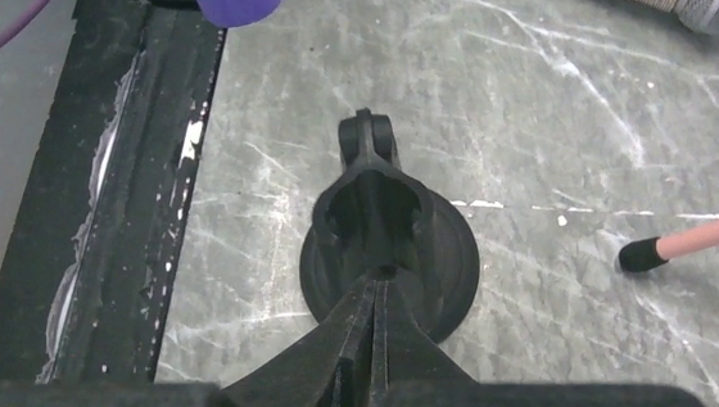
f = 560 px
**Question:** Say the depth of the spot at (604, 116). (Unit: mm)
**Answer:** 389 mm

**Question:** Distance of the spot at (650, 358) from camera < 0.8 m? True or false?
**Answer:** true

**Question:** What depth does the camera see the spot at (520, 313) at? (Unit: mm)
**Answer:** 344 mm

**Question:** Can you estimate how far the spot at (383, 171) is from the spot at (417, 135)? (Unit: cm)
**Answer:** 23.0 cm

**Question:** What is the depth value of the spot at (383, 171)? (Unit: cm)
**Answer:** 17.4 cm

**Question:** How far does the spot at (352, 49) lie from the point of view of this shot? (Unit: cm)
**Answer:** 43.2 cm

